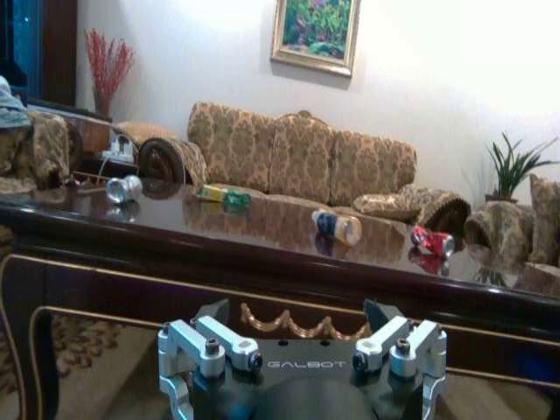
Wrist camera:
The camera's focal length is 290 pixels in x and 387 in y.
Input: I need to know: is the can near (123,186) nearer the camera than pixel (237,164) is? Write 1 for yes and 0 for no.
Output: 1
